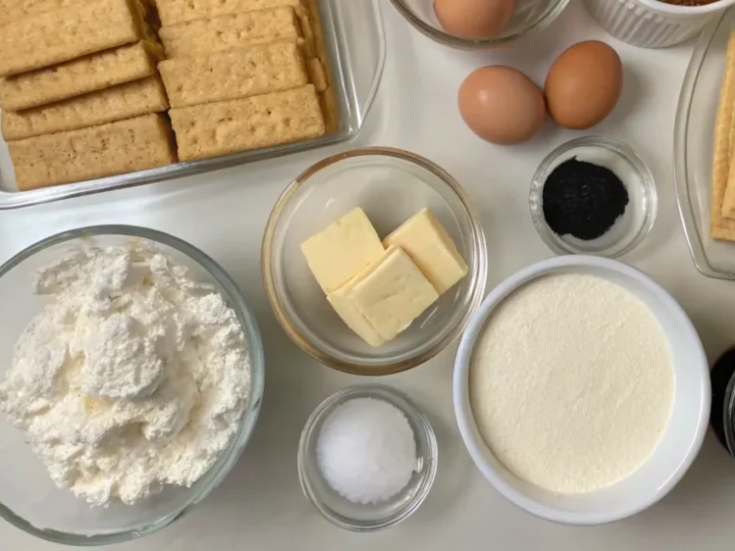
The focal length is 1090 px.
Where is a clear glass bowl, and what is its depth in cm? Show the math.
Pixel: (8, 444)
Endpoints: (47, 538), (77, 230)
Span in pixels = sqrt((77 - 47)^2 + (538 - 230)^2) = 309 px
Physical span ≈ 17.7 cm
Depth = focal length * physical span / span in pixels = 1090 * 17.7 / 309 = 62.4 cm
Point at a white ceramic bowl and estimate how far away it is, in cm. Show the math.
Pixel: (670, 440)
Endpoints: (573, 523), (630, 266)
Span in pixels = sqrt((630 - 573)^2 + (523 - 266)^2) = 263 px
Physical span ≈ 14.8 cm
Depth = focal length * physical span / span in pixels = 1090 * 14.8 / 263 = 61.3 cm
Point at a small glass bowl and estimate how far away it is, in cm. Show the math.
Pixel: (386, 210)
Endpoints: (336, 369), (399, 149)
Span in pixels = sqrt((399 - 336)^2 + (369 - 149)^2) = 229 px
Physical span ≈ 14.2 cm
Depth = focal length * physical span / span in pixels = 1090 * 14.2 / 229 = 67.6 cm
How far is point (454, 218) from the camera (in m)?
0.687
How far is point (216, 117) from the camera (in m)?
0.672
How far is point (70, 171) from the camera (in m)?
0.676
